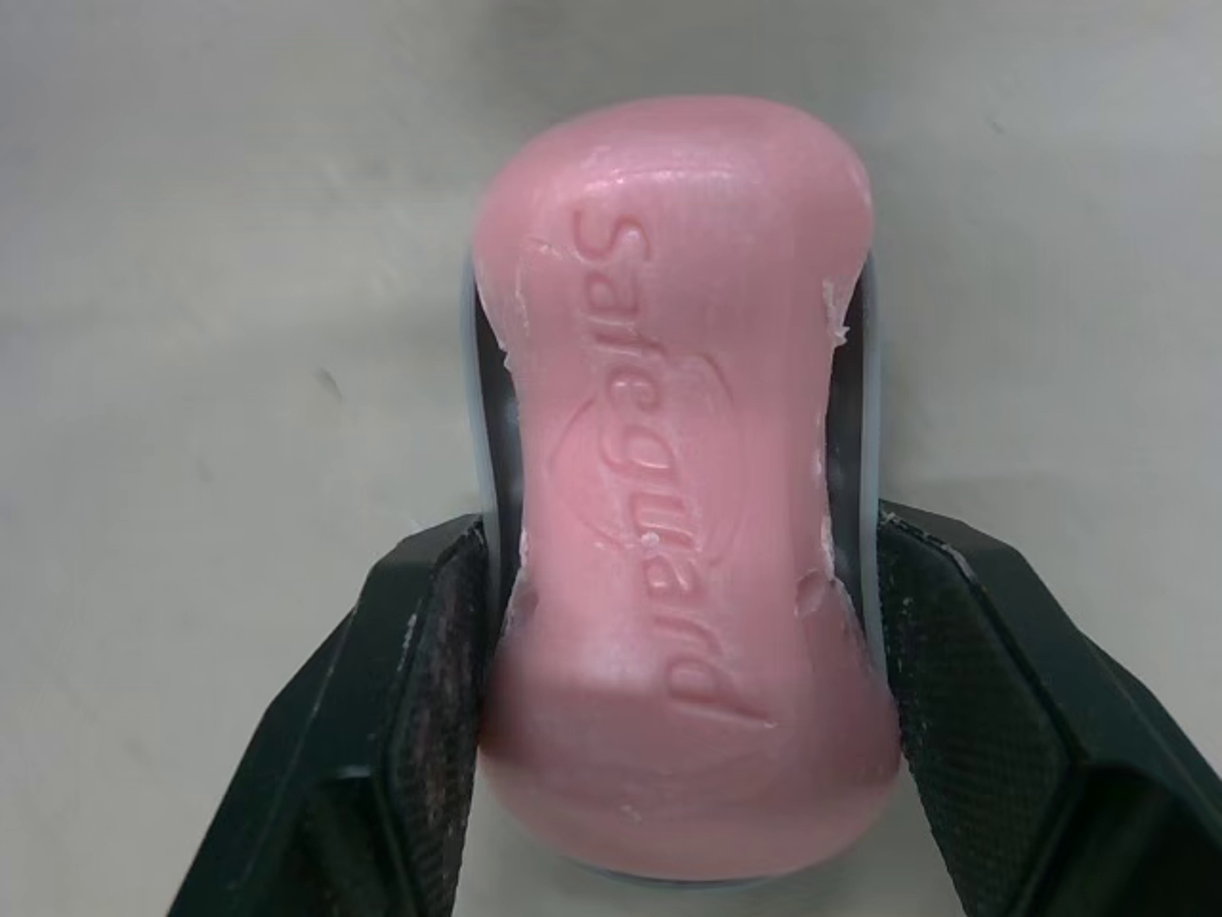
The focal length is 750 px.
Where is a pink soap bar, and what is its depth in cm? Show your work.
Position in the image: (680, 461)
Opposite edges: (658, 101), (698, 879)
Apparent size = √((698 - 658)² + (879 - 101)²) = 779 px
Actual size ≈ 8.3 cm
Distance = focal length × actual size / apparent size = 750 × 8.3 / 779 = 8.0 cm
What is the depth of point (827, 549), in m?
0.084
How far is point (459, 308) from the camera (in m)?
0.109
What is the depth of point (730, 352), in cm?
7.8
